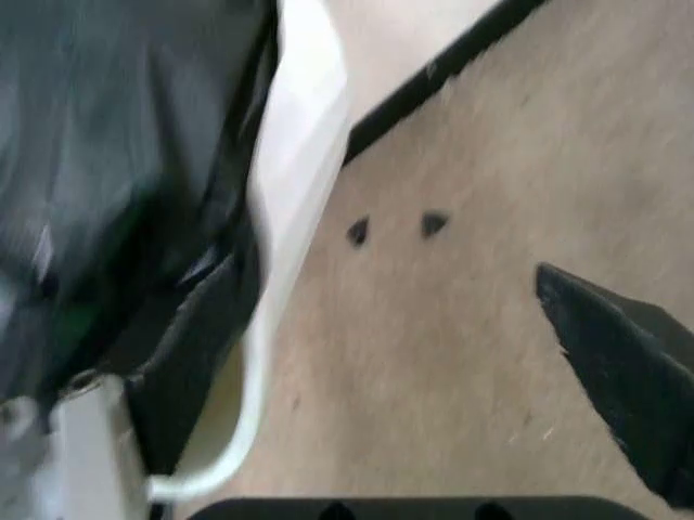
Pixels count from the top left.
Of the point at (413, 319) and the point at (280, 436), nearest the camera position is the point at (413, 319).
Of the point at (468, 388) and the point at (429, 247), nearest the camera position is the point at (468, 388).
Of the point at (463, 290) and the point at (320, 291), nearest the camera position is the point at (463, 290).
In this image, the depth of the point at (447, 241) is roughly 569 mm.
